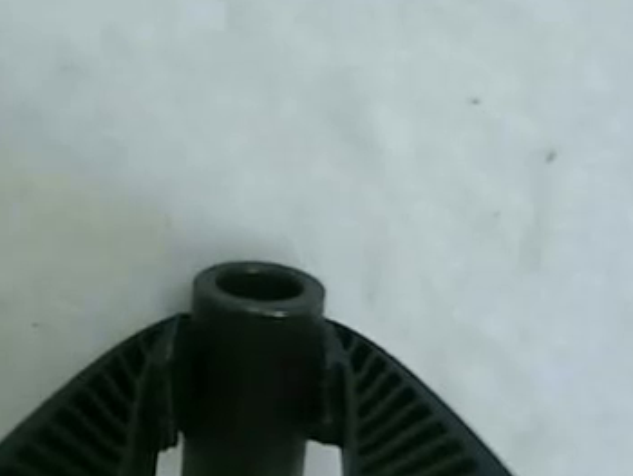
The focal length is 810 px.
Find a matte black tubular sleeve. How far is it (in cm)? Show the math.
Pixel: (252, 415)
Opposite edges: (182, 390), (314, 402)
Size in the image = sqrt((314 - 182)^2 + (402 - 390)^2) = 133 px
True size ≈ 2.0 cm
Depth = focal length * true size / size in the image = 810 * 2.0 / 133 = 12.2 cm
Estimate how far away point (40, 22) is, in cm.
11.7
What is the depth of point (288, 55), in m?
0.12
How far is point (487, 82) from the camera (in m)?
0.12
